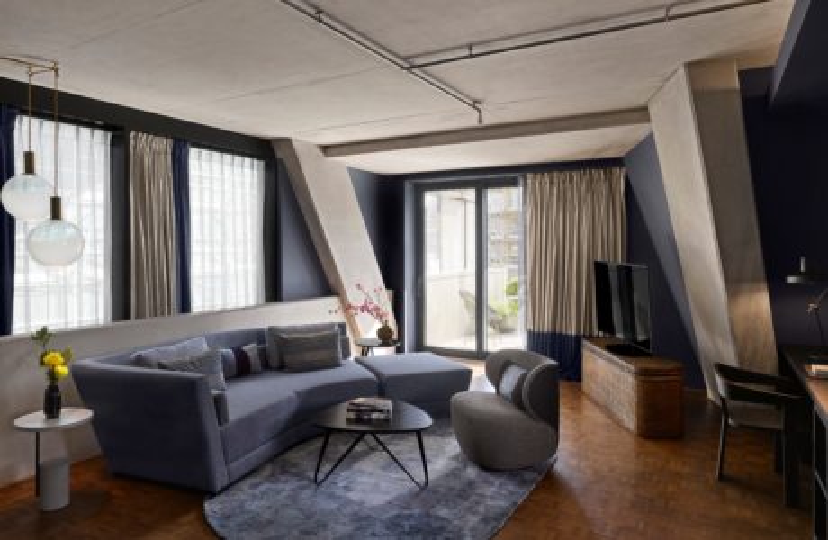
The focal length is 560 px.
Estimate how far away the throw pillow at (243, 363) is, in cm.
465.2
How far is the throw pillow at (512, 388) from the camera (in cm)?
402.3
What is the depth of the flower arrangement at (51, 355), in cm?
335.4
